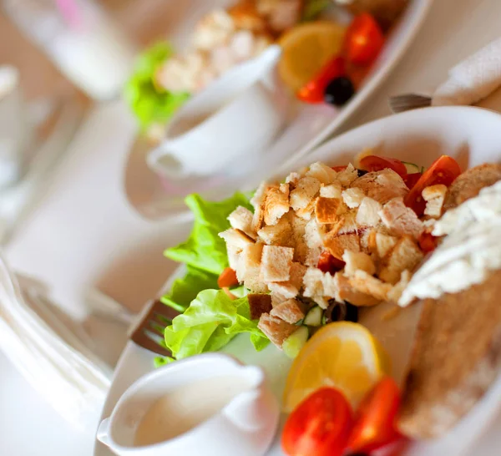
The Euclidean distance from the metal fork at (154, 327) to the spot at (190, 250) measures 0.052 metres.
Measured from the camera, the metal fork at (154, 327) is 0.493 metres away.
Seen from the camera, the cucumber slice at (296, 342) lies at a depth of 0.426 metres.
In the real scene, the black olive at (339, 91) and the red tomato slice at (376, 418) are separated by 0.271 metres, point to point.
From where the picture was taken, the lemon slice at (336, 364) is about 0.392 metres away.
